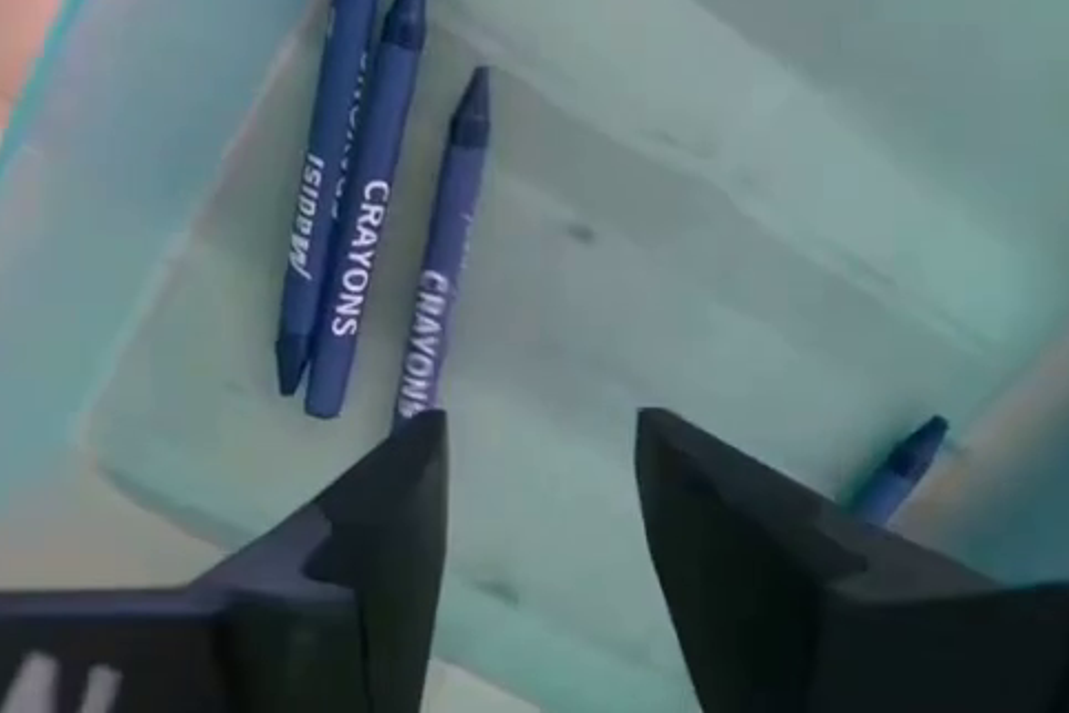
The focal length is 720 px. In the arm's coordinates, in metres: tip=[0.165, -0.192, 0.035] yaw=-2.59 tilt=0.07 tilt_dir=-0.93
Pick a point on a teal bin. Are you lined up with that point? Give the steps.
Teal bin: at (826, 240)
Spot straight below the gripper: (534, 339)
Offset right in the image ≈ 0.060 m
Offset up in the image ≈ 0.022 m
Image right, in the arm's axes = (cos(yaw), sin(yaw)) = (cos(-2.59), sin(-2.59)) = (-0.852, -0.524)
Image up, in the arm's axes = (-sin(yaw), cos(yaw)) = (0.524, -0.852)
Move = offset right × image right + offset up × image up = 0.060 × (-0.852, -0.524) + 0.022 × (0.524, -0.852) = (-0.040, -0.050) m
Goal = tip + move = (0.165, -0.192) + (-0.040, -0.050) = (0.125, -0.242) m
Distance to move = √((-0.040)² + (-0.050)²) = 0.064 m
Lined up (within 0.02 m)? 0.064 ≥ 0.02, so no
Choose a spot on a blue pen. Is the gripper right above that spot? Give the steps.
Blue pen: at (403, 36)
Spot straight below the gripper: (534, 339)
Offset right in the image ≈ -0.025 m
Offset up in the image ≈ 0.060 m
Image right, in the arm's axes = (cos(yaw), sin(yaw)) = (cos(-2.59), sin(-2.59)) = (-0.852, -0.524)
Image up, in the arm's axes = (-sin(yaw), cos(yaw)) = (0.524, -0.852)
Move = offset right × image right + offset up × image up = -0.025 × (-0.852, -0.524) + 0.060 × (0.524, -0.852) = (0.053, -0.038) m
Goal = tip + move = (0.165, -0.192) + (0.053, -0.038) = (0.218, -0.230) m
Distance to move = √(0.053² + (-0.038)²) = 0.065 m
Lined up (within 0.02 m)? 0.065 ≥ 0.02, so no
